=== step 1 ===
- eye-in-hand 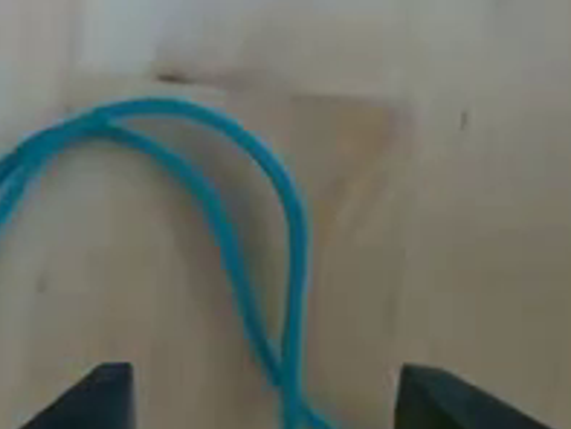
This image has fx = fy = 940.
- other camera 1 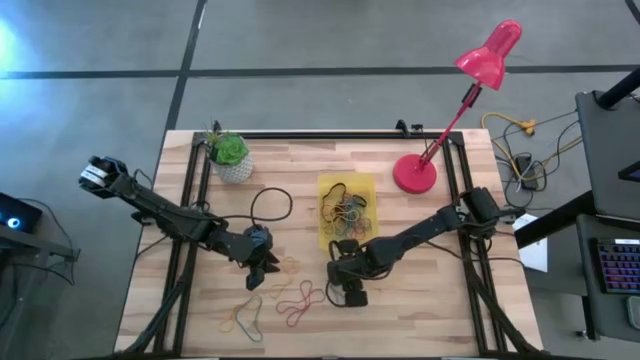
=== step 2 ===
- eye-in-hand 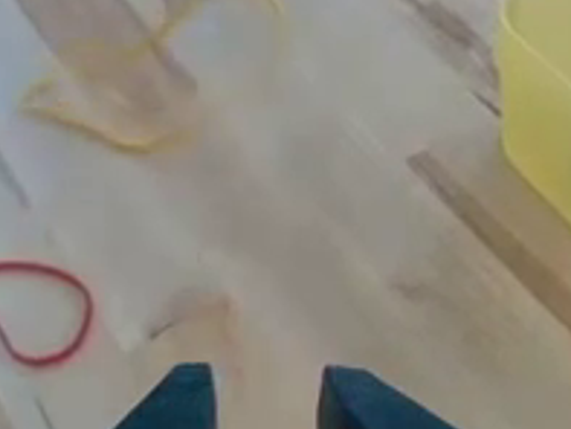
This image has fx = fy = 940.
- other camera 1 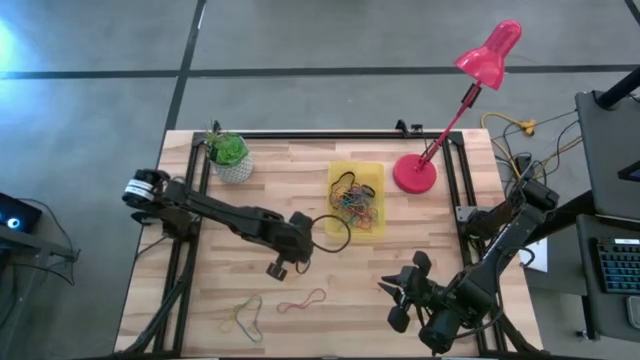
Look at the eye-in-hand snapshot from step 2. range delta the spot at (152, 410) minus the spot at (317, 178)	-28.2 cm
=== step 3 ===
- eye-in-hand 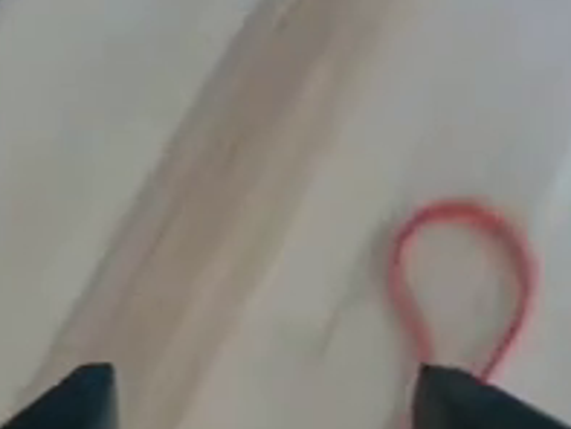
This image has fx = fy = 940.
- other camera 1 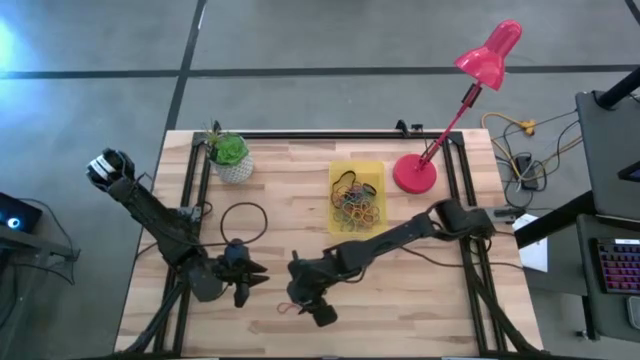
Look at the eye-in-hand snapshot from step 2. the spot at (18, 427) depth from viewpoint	31.5 cm
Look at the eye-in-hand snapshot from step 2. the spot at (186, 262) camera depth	35.2 cm
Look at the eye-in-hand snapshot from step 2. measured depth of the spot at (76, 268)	35.3 cm
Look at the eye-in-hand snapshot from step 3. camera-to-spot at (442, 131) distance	20.6 cm
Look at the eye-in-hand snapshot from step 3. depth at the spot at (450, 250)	19.4 cm
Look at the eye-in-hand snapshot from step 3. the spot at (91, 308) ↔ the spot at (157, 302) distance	1.5 cm
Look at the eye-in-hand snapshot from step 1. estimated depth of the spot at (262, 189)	12.1 cm
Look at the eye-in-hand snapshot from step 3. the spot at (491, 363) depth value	18.3 cm
